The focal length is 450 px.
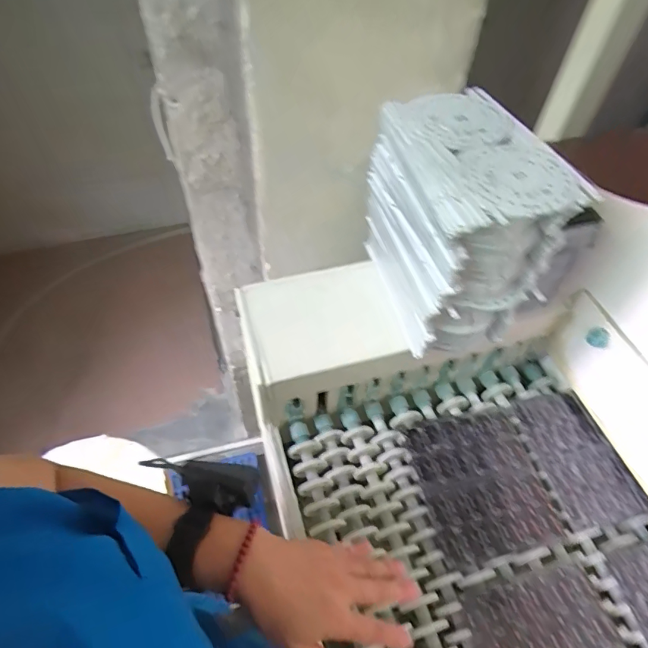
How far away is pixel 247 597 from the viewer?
1.163ft

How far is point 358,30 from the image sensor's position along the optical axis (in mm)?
615

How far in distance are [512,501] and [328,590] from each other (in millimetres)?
269

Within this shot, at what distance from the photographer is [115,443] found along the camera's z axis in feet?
2.982

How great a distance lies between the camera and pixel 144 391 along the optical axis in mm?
2140

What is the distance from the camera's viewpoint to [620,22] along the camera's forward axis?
49.8 cm

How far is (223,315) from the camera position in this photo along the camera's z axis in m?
1.060

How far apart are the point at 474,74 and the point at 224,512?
69.6 centimetres

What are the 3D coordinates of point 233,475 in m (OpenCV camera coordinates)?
(-0.083, 0.139, 0.414)

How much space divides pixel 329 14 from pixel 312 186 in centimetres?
31.0

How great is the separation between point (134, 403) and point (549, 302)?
79.57 inches

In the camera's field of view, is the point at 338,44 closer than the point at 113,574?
No

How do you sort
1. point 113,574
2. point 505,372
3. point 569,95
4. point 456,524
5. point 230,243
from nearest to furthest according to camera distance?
1. point 113,574
2. point 456,524
3. point 569,95
4. point 505,372
5. point 230,243

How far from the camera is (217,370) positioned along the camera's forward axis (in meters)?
1.979

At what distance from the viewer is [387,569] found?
1.402 feet

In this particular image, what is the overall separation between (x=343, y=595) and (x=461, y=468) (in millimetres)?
239

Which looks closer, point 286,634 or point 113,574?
point 113,574

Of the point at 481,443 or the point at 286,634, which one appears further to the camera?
the point at 481,443

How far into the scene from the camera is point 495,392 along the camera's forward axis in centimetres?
62.3

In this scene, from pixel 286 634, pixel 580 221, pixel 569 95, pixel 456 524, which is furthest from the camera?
pixel 569 95

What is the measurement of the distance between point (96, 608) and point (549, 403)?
1.895 ft

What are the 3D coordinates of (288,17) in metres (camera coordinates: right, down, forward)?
(-0.041, -0.356, 0.526)

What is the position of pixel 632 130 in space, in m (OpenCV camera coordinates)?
(0.431, -0.270, 0.633)
